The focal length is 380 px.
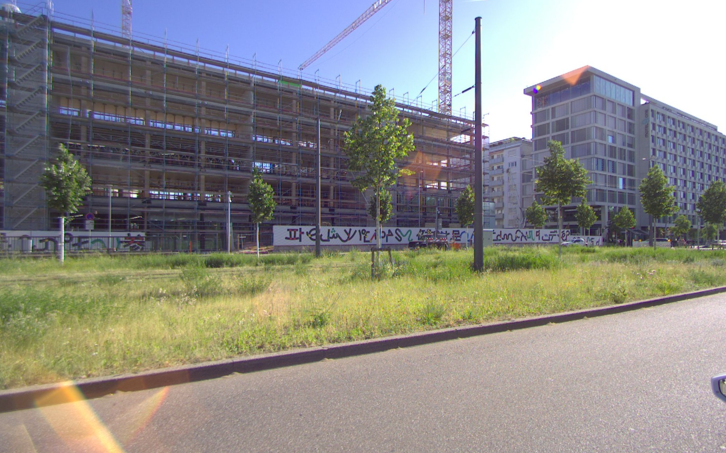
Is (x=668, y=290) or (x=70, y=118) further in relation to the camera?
(x=70, y=118)

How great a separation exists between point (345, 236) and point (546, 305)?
3760 centimetres

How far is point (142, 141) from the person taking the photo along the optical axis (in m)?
39.5

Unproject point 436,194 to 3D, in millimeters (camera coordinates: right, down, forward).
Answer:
(11843, -4956, 60428)

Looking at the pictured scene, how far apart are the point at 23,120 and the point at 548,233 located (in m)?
66.1

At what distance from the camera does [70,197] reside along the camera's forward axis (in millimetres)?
19994

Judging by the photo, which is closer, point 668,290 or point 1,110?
point 668,290

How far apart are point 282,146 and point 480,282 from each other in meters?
41.4

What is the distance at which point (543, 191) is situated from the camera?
719 inches

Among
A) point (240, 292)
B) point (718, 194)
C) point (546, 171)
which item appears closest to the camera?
point (240, 292)

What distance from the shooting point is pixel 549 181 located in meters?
17.0

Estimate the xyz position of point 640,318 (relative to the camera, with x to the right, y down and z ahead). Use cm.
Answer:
(482, 153, 650)

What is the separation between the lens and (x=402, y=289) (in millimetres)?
7934

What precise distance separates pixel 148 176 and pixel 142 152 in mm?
4467

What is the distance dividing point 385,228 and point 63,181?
108 feet

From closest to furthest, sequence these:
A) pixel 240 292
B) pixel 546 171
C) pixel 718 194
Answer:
pixel 240 292 < pixel 546 171 < pixel 718 194

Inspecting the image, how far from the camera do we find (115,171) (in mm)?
42377

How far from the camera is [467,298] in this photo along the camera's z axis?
7193mm

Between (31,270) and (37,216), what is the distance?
84.8 feet

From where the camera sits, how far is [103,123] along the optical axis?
37.7m

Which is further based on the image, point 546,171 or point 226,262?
point 226,262

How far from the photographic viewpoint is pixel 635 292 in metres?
8.39

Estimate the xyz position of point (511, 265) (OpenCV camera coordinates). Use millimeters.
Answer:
(5117, 1282, 12914)
